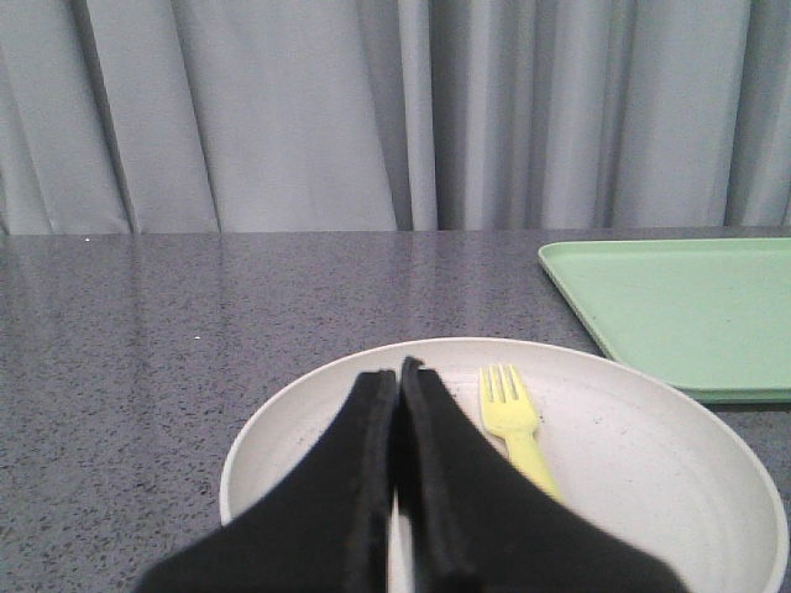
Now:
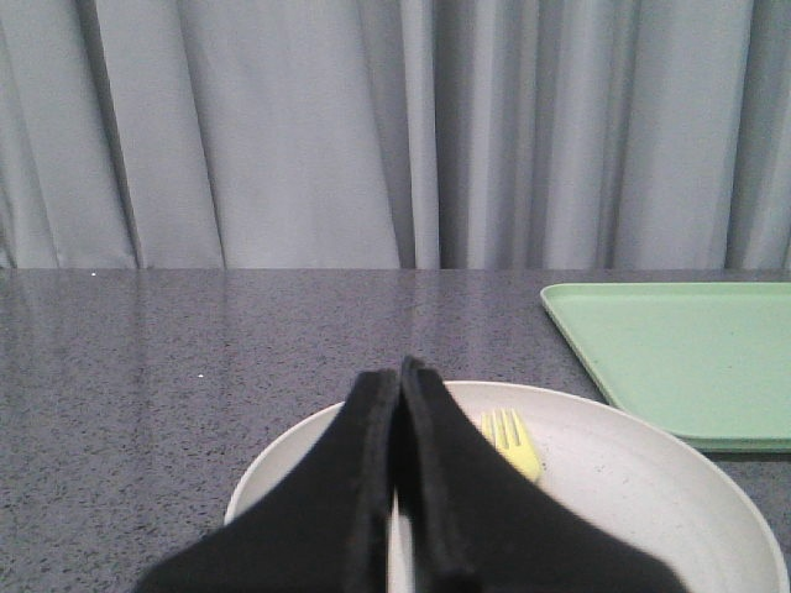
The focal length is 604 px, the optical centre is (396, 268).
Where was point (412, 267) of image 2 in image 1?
[409, 228]
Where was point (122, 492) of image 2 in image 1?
[121, 451]
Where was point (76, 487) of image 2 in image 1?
[73, 447]
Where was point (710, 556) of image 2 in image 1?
[708, 503]
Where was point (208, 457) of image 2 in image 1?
[206, 416]
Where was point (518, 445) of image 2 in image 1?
[516, 399]
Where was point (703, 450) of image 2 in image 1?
[703, 401]
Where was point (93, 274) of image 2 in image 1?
[86, 240]
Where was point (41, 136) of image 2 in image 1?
[27, 99]
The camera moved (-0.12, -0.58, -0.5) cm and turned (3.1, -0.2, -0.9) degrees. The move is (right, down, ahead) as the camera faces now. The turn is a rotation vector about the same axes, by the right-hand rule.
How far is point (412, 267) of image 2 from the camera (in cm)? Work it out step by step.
Match in image 1: (409, 228)
Lens distortion: small
Without the rotation = (409, 228) rotated by (-3.1, 0.2, 0.9) degrees = (411, 261)
Shift in y = 261 - 267 = -6 px, too small to triangulate
Depth by eye ≈ 68.7 cm
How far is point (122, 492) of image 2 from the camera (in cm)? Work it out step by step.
Match in image 1: (121, 451)
Lens distortion: small
Without the rotation = (121, 451) rotated by (-3.1, 0.2, 0.9) degrees = (115, 483)
Shift in y = 483 - 492 = -9 px, too small to triangulate
Depth by eye ≈ 28.8 cm
